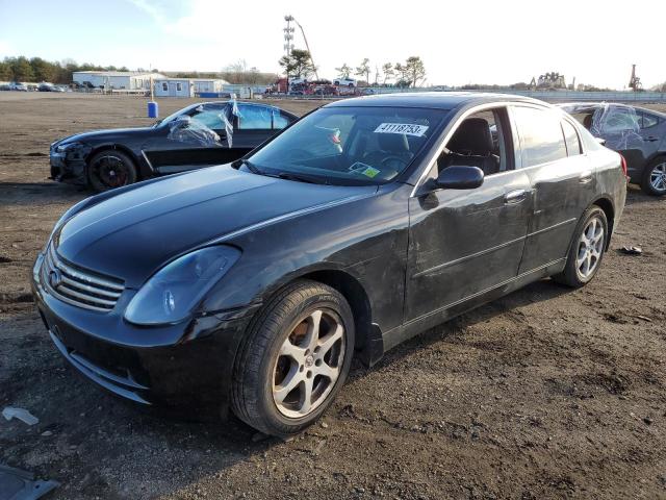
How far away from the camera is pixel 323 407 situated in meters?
2.87

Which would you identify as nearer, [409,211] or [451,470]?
[451,470]

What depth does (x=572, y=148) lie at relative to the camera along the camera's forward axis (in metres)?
4.56

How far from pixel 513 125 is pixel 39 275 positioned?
331cm

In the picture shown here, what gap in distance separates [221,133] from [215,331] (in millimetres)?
7289

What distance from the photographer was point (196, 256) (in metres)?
2.45

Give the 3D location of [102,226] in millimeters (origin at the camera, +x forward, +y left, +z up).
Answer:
(2934, 1252, 127)

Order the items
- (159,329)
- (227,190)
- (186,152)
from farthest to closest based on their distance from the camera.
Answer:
(186,152) > (227,190) > (159,329)

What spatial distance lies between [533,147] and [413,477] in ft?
8.89

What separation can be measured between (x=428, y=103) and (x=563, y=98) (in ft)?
186

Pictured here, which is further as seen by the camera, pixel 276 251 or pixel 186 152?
pixel 186 152

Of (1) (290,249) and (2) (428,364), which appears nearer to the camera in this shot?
(1) (290,249)

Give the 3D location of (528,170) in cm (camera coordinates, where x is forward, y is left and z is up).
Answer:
(396, -143, 58)

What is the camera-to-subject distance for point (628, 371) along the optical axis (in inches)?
140

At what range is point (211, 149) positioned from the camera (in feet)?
28.8

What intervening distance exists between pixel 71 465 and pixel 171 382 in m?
0.68

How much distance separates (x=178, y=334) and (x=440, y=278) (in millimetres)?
1683

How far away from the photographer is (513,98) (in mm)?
4156

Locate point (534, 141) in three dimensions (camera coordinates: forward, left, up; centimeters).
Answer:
(415, -155, 84)

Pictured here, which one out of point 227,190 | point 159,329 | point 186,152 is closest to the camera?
point 159,329

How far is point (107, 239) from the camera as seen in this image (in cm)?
276

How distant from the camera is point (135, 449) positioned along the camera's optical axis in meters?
2.64

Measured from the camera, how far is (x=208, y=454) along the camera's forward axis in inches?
103
